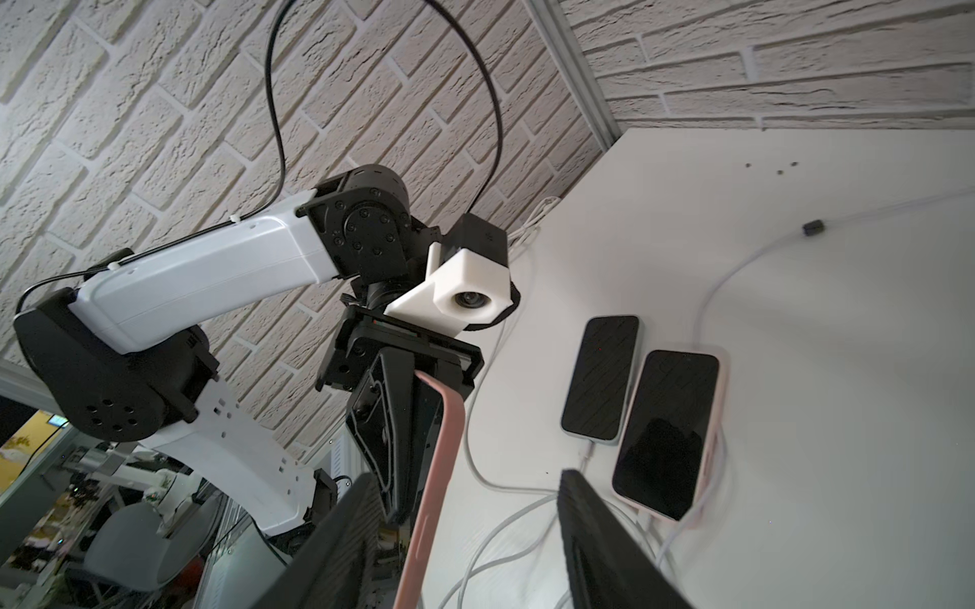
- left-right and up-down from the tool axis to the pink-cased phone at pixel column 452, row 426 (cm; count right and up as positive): (-1.0, -3.3)
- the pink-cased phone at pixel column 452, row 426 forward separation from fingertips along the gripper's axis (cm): 5.5
